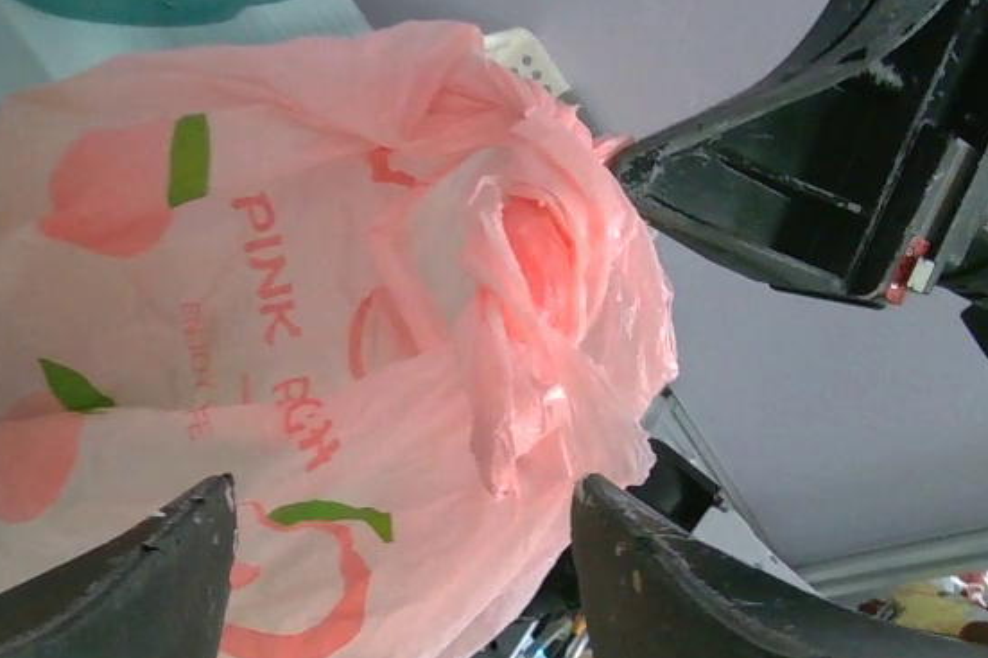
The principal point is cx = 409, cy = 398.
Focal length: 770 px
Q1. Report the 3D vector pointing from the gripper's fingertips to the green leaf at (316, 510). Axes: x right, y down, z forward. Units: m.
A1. (-0.025, 0.013, 0.072)

